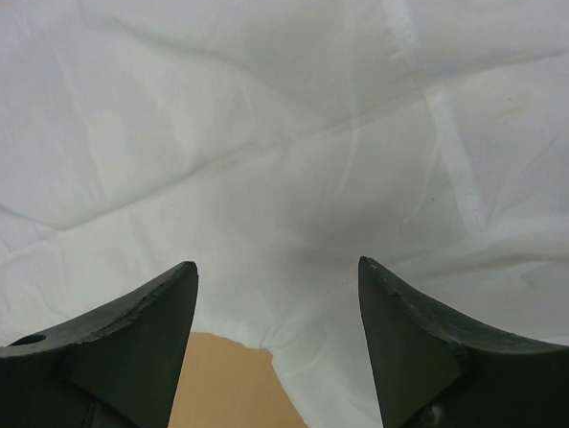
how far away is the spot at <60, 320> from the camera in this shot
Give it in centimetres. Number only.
29.7
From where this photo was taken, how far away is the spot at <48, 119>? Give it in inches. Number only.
9.6
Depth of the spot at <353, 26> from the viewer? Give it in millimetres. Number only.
158
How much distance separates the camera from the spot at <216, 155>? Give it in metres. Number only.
0.201
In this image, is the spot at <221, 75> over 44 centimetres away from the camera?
No.
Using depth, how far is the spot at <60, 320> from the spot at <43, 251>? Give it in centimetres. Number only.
5.7
